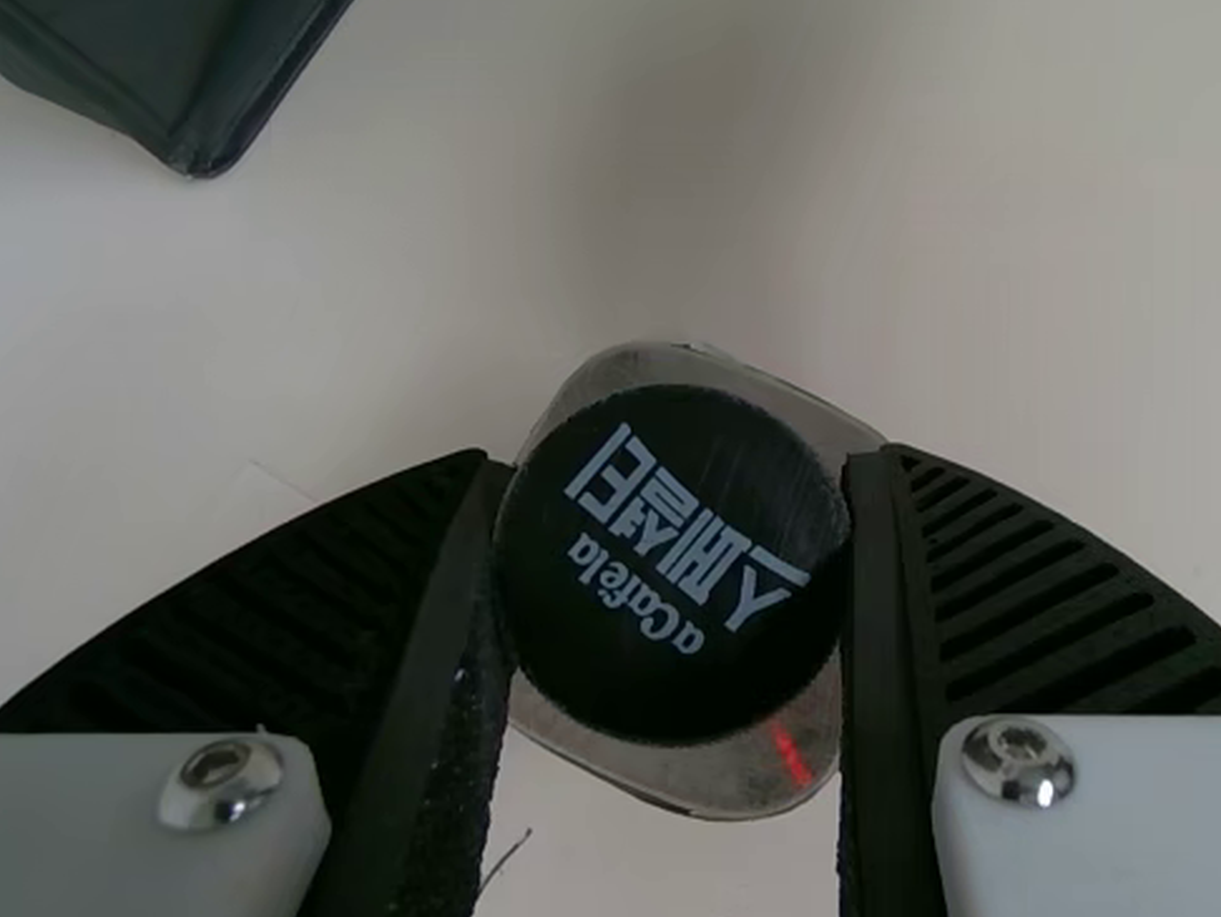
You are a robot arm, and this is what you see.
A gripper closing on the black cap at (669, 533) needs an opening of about 37 millimeters.
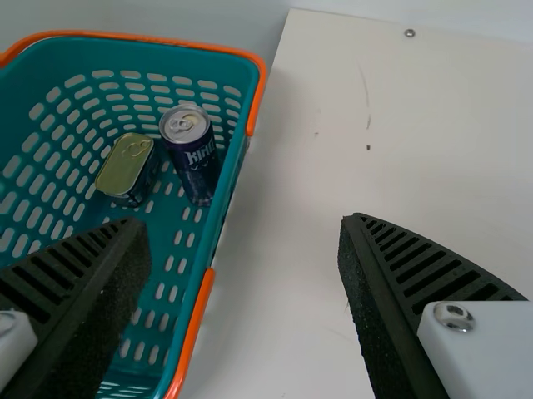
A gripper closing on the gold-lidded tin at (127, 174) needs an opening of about 72 millimeters.
